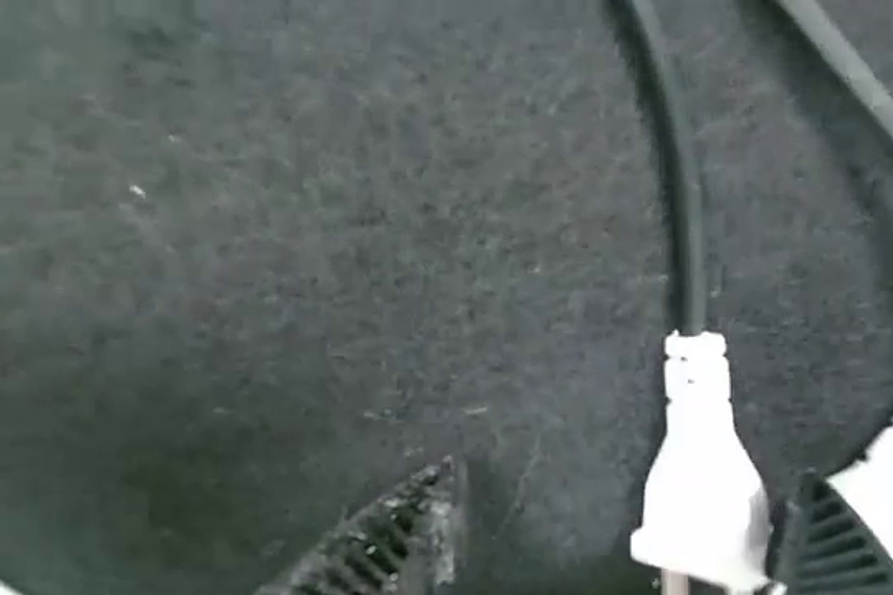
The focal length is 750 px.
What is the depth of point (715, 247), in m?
0.129
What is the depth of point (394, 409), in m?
0.132
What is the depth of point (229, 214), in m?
0.120
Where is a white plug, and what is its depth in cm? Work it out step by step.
Position in the image: (706, 528)
Endpoints: (647, 483), (766, 504)
Size in pixels = √((766 - 647)² + (504 - 483)²) = 121 px
True size ≈ 2.2 cm
Depth = focal length · true size / size in pixels = 750 · 2.2 / 121 = 13.6 cm
